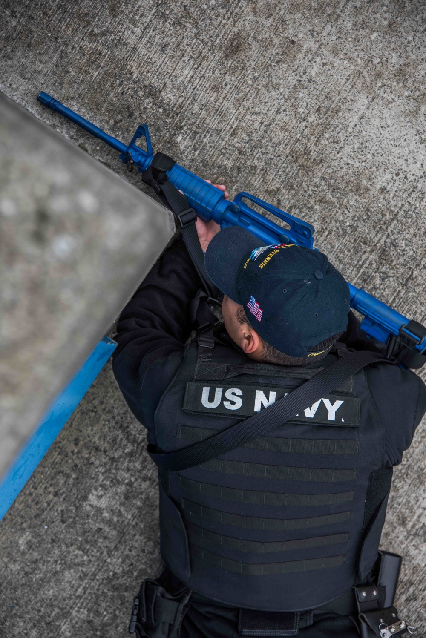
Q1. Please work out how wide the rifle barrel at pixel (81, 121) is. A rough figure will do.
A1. ~2 cm.

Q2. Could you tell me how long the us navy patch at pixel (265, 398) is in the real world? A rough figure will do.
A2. ~28 cm.

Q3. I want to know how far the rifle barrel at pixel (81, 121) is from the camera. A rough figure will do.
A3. ~113 cm.

